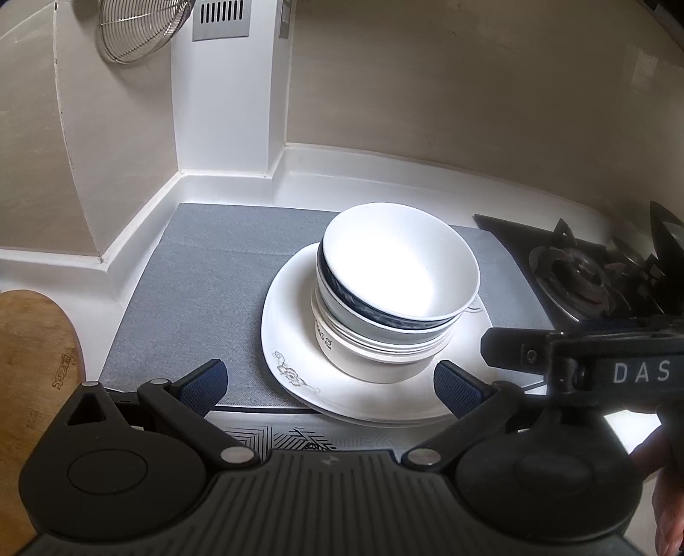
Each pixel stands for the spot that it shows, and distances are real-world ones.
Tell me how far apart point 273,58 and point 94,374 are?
43.1 centimetres

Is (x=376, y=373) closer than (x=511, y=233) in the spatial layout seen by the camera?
Yes

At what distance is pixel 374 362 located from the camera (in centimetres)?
23.1

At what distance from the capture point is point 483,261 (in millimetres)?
434

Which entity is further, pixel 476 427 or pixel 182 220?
pixel 182 220

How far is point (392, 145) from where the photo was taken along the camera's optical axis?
564mm

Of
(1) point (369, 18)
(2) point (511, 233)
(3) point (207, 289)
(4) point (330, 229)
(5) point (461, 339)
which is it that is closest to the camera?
(4) point (330, 229)

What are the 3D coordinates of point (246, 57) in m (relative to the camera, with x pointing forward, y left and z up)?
(0.335, 0.118, 0.300)

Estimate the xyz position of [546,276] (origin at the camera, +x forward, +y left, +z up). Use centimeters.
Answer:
(42.1, -33.0, 1.2)

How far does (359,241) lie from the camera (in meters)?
0.249

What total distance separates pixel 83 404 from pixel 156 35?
0.354m

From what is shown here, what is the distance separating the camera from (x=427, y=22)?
39.7 centimetres

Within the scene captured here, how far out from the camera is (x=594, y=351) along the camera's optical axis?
2.94 inches

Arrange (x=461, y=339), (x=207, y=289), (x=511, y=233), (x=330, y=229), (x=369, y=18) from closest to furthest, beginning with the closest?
(x=330, y=229), (x=461, y=339), (x=207, y=289), (x=369, y=18), (x=511, y=233)

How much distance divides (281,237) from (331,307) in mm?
222

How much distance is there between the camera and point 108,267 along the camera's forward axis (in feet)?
0.923

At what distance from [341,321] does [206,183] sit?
35.8 centimetres

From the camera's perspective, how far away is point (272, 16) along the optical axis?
0.978ft

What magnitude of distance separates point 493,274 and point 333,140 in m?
0.372

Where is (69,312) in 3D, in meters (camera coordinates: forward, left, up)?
(0.285, 0.319, -0.035)

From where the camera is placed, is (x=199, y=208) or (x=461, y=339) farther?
(x=199, y=208)

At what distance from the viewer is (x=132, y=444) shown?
0.055 m

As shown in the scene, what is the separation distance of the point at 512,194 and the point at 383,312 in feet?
1.872
